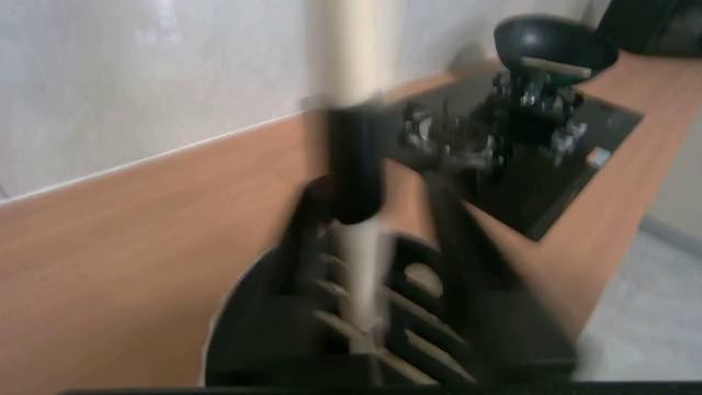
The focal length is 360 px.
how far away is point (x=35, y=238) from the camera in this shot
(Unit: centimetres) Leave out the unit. 41.4
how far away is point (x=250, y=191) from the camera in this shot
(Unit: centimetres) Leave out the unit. 53.6
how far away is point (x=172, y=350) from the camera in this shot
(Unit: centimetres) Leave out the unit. 33.2
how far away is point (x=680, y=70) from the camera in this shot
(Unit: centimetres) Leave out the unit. 120.1
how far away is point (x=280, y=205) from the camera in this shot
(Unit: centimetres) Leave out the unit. 51.8
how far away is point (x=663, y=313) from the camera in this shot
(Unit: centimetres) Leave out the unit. 132.0
